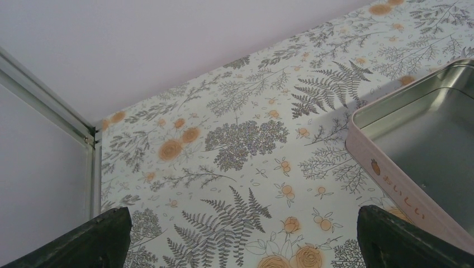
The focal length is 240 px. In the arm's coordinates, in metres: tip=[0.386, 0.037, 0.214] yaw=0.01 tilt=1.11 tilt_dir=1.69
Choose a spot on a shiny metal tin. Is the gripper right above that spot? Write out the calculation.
Shiny metal tin: pixel (425, 140)
Where the gripper would land: below the picture
Offset right in the picture: about 0.196 m
Offset up in the picture: about 0.152 m
Picture right, in the arm's axes = (cos(yaw), sin(yaw)) = (cos(0.01), sin(0.01)) = (1.000, 0.010)
Picture up, in the arm's axes = (-sin(yaw), cos(yaw)) = (-0.010, 1.000)
Move = offset right * picture right + offset up * picture up = 0.196 * (1.000, 0.010) + 0.152 * (-0.010, 1.000) = (0.194, 0.154) m
New position = tip + move = (0.386, 0.037) + (0.194, 0.154) = (0.580, 0.191) m
Length of the move = sqrt(0.194^2 + 0.154^2) = 0.248 m
Lined up (within 0.02 m)? 0.248 >= 0.02, so no
